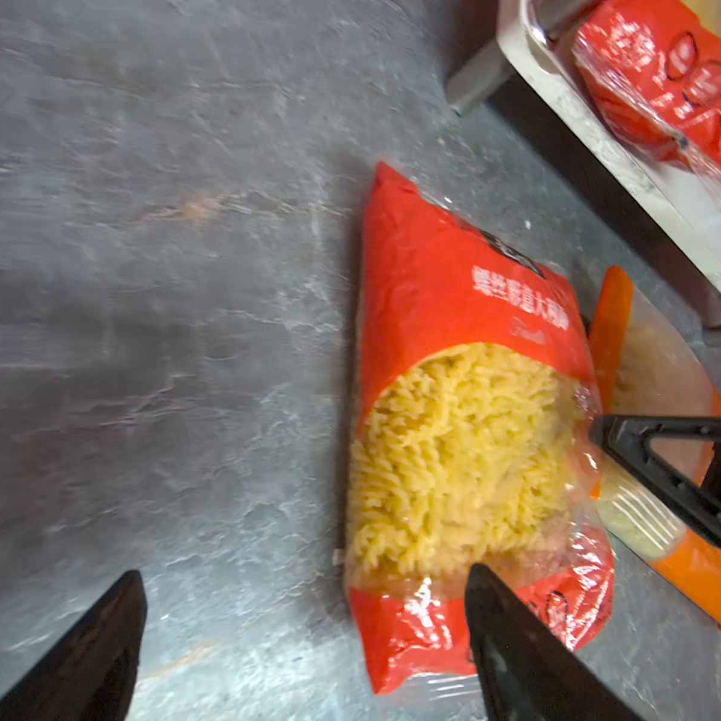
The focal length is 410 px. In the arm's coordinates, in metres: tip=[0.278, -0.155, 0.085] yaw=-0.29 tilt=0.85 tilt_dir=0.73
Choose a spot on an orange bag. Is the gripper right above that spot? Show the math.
Orange bag: at (452, 289)
Going straight down, the gripper lands at: (200, 540)
Offset right in the picture ≈ 0.099 m
Offset up in the picture ≈ 0.101 m
Picture right, in the arm's axes = (cos(yaw), sin(yaw)) = (cos(-0.29), sin(-0.29)) = (0.958, -0.286)
Picture up, in the arm's axes = (-sin(yaw), cos(yaw)) = (0.286, 0.958)
Move = offset right × picture right + offset up × picture up = 0.099 × (0.958, -0.286) + 0.101 × (0.286, 0.958) = (0.124, 0.068) m
Goal = tip + move = (0.278, -0.155) + (0.124, 0.068) = (0.402, -0.087) m
Length of the move = √(0.124² + 0.068²) = 0.141 m
Lined up (within 0.02 m)? 0.141 ≥ 0.02, so no
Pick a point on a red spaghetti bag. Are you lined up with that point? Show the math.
Red spaghetti bag: at (472, 454)
Going straight down, the gripper lands at: (200, 540)
Offset right in the picture ≈ 0.112 m
Offset up in the picture ≈ 0.029 m
Picture right, in the arm's axes = (cos(yaw), sin(yaw)) = (cos(-0.29), sin(-0.29)) = (0.958, -0.286)
Picture up, in the arm's axes = (-sin(yaw), cos(yaw)) = (0.286, 0.958)
Move = offset right × picture right + offset up × picture up = 0.112 × (0.958, -0.286) + 0.029 × (0.286, 0.958) = (0.116, -0.004) m
Goal = tip + move = (0.278, -0.155) + (0.116, -0.004) = (0.394, -0.159) m
Length of the move = √(0.116² + (-0.004)²) = 0.116 m
Lined up (within 0.02 m)? 0.116 ≥ 0.02, so no
